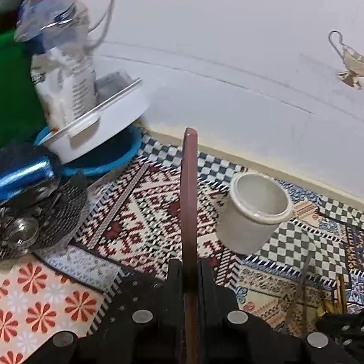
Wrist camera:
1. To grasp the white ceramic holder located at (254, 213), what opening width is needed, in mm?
The width of the white ceramic holder located at (254, 213) is 80 mm.
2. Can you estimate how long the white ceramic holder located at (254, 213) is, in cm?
The maximum extent of the white ceramic holder located at (254, 213) is roughly 12.0 cm.
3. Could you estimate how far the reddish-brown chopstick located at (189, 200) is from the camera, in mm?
The range from the camera to the reddish-brown chopstick located at (189, 200) is 106 mm.
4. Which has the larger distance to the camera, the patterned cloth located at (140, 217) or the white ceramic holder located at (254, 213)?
For the patterned cloth located at (140, 217) versus the white ceramic holder located at (254, 213), the deeper object is the patterned cloth.
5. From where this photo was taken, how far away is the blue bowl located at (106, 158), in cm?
The blue bowl located at (106, 158) is at a depth of 39.2 cm.
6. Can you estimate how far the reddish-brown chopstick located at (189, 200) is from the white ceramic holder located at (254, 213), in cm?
As the crow flies, the white ceramic holder located at (254, 213) to the reddish-brown chopstick located at (189, 200) is 22.3 cm.
